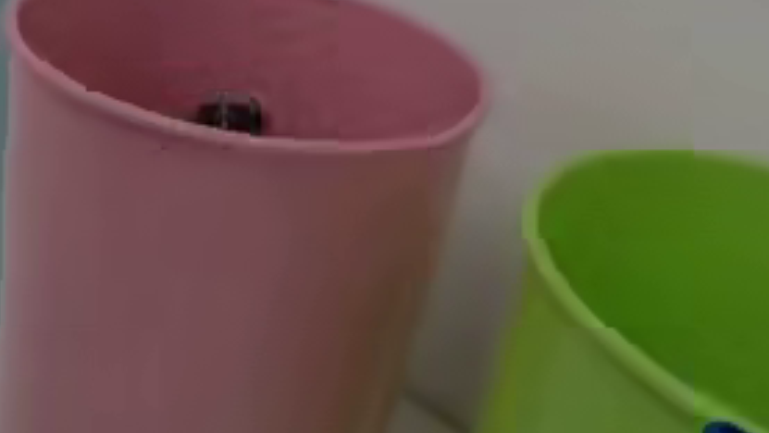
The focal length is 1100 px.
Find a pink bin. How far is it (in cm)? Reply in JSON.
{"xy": [198, 373], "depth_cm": 33.8}
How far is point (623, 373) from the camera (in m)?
0.237
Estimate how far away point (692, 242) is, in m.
0.363
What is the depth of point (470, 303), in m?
0.546
